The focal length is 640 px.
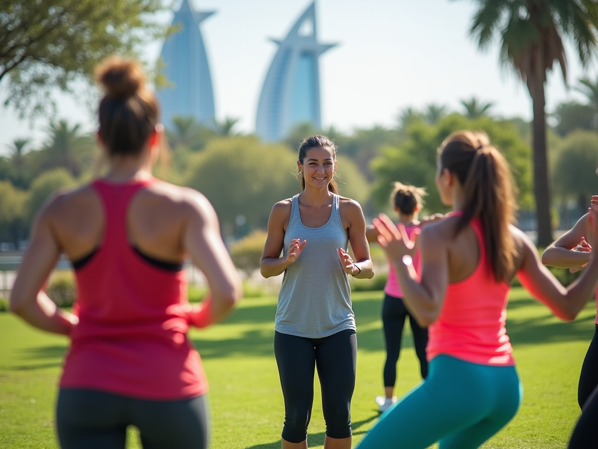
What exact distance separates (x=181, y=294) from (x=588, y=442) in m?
1.91

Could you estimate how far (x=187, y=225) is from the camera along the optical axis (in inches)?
92.7

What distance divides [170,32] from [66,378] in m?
15.8

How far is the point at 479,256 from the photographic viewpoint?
2736mm

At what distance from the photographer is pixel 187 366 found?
7.75ft

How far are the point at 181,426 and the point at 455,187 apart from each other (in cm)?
156

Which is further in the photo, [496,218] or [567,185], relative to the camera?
[567,185]

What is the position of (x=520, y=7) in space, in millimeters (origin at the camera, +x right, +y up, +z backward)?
(8000, 7810, -22922)

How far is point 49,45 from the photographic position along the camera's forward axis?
13.9 metres

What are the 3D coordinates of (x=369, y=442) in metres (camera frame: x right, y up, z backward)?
(0.31, -0.96, -2.81)

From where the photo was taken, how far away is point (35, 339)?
15.6 m

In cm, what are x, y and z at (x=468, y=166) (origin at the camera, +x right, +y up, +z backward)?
(76, 26, -287)

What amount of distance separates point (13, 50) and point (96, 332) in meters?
12.7

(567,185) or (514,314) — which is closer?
(514,314)

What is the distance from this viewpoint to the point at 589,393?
3.96 metres

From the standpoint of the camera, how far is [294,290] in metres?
4.32

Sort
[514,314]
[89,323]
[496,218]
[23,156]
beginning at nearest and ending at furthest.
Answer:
[89,323] < [496,218] < [514,314] < [23,156]

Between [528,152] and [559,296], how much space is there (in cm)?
4275

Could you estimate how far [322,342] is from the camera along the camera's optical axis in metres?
4.23

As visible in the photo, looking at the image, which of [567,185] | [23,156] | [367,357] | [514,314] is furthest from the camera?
[23,156]

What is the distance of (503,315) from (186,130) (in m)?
74.4

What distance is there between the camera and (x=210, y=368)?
1111 cm

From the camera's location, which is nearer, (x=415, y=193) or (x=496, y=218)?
(x=496, y=218)
